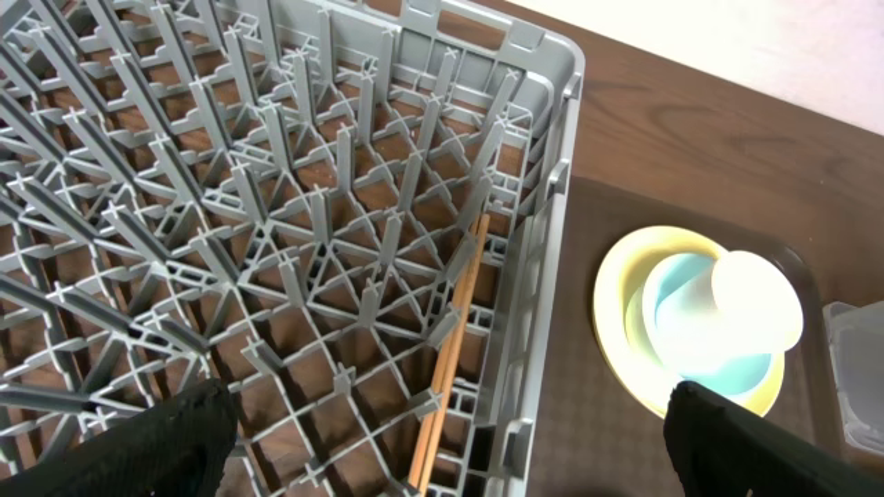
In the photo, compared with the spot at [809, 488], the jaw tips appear higher.
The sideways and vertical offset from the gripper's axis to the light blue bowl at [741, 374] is 232 mm to the right and 170 mm down.
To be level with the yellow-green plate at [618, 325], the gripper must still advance 246 mm.
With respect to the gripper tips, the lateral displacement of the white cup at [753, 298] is 225 mm to the right.
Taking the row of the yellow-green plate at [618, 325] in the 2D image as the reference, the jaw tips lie below it.
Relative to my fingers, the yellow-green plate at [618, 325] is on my right.
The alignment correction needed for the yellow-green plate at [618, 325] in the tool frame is 148 mm to the right and 155 mm down.
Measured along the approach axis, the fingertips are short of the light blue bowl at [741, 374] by 200 mm.
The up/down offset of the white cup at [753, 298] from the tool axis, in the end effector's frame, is 103 mm down.
